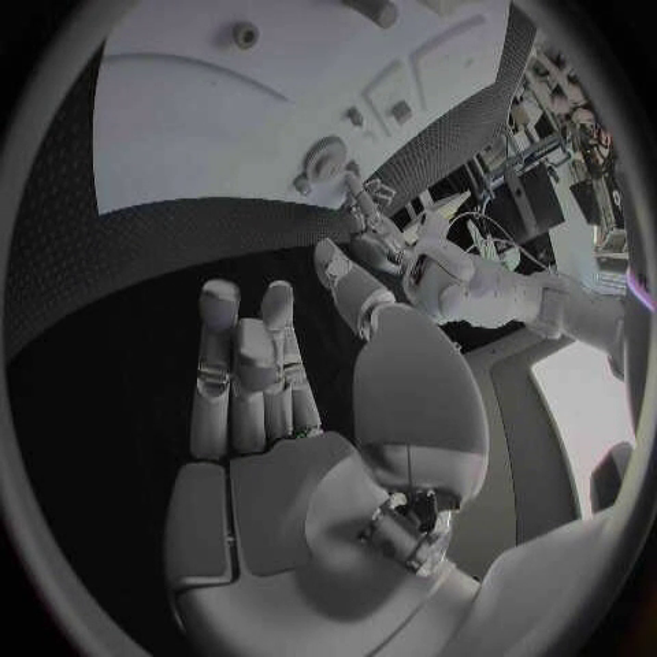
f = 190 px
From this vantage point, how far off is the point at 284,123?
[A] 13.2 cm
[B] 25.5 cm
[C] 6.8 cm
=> A
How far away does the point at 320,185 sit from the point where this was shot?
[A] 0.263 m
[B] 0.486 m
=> A
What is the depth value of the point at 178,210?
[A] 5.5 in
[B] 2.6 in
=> A
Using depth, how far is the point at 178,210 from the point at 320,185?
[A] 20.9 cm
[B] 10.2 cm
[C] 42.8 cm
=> A
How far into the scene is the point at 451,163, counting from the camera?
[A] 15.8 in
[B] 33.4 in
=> A
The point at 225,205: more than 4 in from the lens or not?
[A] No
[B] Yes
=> B
